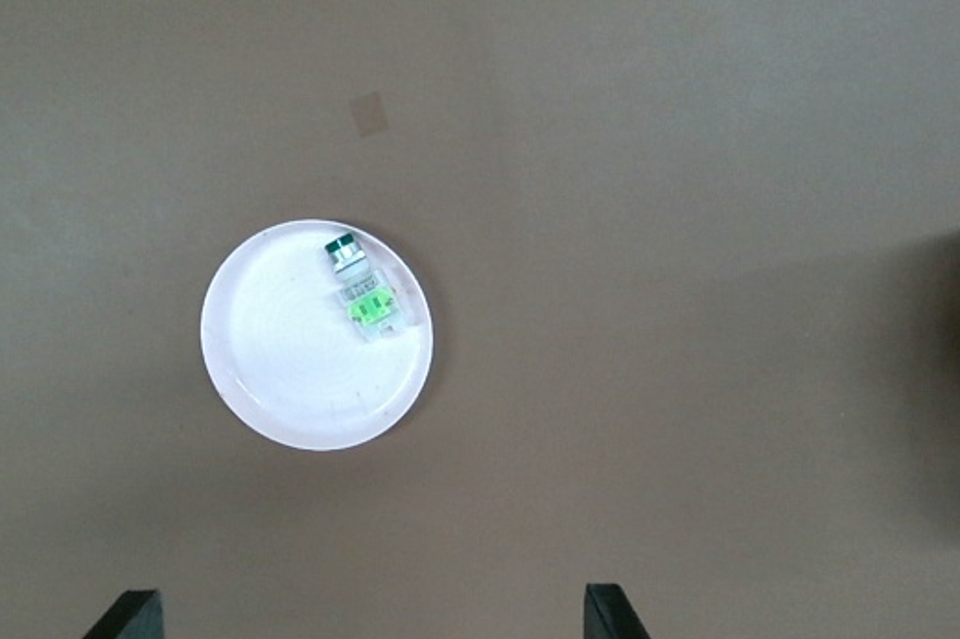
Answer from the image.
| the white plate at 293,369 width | 185 millimeters |
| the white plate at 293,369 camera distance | 581 millimeters |
